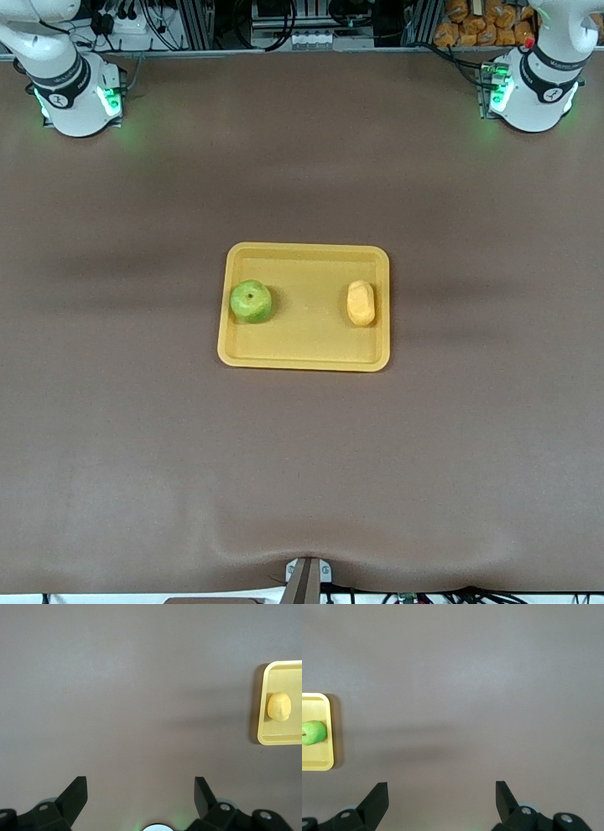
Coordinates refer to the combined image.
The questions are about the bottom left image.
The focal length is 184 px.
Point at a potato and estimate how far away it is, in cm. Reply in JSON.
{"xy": [278, 705], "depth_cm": 54.0}
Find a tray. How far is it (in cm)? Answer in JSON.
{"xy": [261, 705], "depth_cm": 56.3}
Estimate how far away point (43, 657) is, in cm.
56.5
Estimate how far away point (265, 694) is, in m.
0.553
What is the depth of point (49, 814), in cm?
9.9
